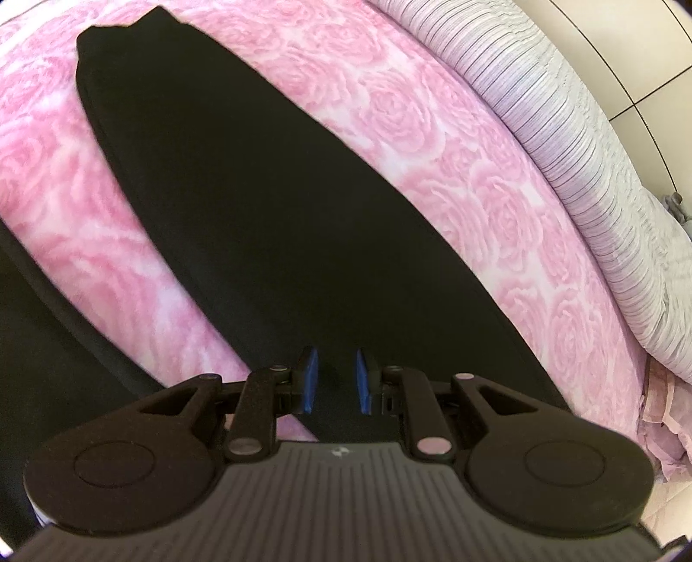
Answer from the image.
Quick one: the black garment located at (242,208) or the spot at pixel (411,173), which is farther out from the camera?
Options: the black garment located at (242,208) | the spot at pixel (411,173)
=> the spot at pixel (411,173)
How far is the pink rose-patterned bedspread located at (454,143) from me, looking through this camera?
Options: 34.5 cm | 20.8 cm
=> 34.5 cm
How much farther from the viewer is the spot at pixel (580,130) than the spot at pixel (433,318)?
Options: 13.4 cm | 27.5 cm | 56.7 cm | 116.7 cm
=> 13.4 cm
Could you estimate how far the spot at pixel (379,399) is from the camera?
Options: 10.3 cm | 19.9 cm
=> 10.3 cm
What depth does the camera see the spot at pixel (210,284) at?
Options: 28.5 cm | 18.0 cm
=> 18.0 cm
